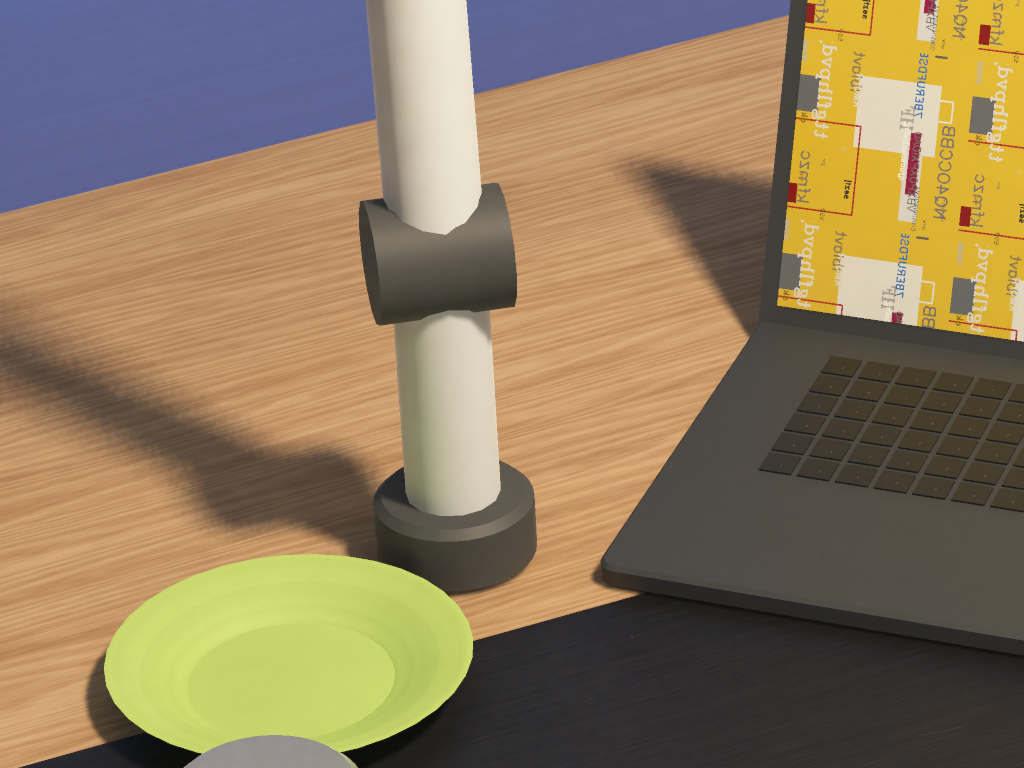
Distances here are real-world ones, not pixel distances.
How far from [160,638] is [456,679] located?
0.145m

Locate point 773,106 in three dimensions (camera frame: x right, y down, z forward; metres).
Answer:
(0.143, -0.152, 2.607)

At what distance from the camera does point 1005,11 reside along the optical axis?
2312 mm

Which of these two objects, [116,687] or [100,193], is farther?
[100,193]

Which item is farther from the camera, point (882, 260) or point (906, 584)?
point (882, 260)

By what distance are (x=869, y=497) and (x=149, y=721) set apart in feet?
1.207

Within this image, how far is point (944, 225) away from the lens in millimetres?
2337

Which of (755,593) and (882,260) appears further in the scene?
(882,260)

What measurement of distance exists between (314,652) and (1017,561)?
0.324 metres

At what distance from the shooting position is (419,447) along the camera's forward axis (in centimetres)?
217.9

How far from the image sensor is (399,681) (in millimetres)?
2129

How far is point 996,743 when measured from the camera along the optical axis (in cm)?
207.4

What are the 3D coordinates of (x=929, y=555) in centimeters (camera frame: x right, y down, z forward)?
(19.2, 7.9, 218.4)

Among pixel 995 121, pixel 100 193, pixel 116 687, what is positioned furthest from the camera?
pixel 100 193

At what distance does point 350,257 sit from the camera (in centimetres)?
248.3

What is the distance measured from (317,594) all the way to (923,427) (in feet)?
1.023

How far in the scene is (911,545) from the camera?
7.193 ft

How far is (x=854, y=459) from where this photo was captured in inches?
88.91

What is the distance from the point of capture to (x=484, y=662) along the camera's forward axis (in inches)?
84.59

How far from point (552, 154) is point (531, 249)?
106 millimetres

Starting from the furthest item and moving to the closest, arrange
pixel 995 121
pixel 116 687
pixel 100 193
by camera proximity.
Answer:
pixel 100 193 → pixel 995 121 → pixel 116 687

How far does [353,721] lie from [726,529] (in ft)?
0.711

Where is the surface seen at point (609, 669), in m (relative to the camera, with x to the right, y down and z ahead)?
(0.044, 0.128, 2.139)
